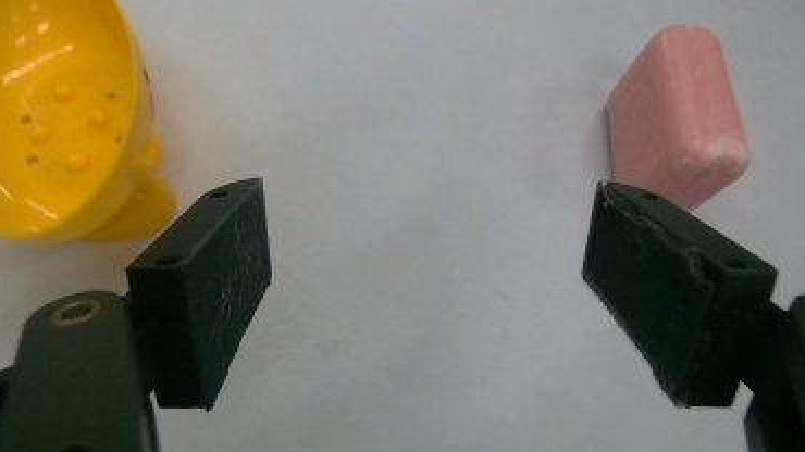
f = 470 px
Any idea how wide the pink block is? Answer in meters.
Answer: 0.055 meters.
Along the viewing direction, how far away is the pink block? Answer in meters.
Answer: 0.184 meters.
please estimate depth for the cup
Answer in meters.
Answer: 0.187 meters.
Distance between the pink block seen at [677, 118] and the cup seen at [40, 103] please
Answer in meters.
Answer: 0.252 meters.
